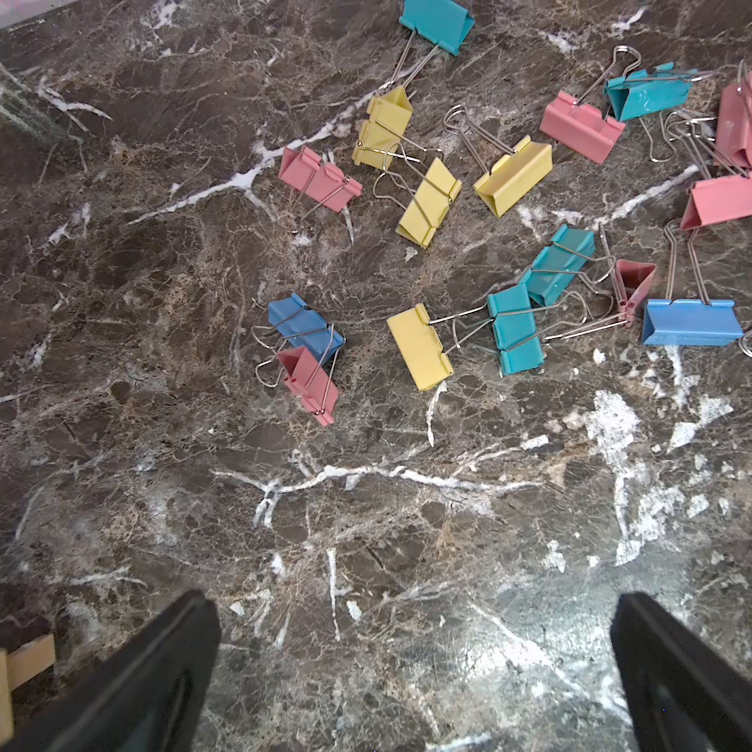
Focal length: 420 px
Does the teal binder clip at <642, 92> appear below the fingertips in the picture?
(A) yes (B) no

(B)

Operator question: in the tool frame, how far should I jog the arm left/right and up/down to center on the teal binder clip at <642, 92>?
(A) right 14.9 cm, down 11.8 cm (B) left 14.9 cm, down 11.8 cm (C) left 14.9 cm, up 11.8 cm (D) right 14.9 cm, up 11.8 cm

(D)

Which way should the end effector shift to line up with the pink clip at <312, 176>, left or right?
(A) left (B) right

(A)

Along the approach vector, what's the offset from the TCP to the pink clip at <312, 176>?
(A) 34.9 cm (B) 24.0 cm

(B)

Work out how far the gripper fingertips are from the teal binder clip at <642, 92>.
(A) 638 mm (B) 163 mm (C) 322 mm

(C)

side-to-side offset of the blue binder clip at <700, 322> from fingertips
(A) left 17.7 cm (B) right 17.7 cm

(B)

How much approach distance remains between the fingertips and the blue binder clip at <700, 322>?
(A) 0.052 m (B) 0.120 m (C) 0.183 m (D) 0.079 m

(C)

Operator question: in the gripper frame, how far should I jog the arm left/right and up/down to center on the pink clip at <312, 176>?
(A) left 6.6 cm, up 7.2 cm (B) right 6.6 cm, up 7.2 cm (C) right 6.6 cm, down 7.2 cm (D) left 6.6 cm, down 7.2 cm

(A)

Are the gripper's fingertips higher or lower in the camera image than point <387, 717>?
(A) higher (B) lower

(A)

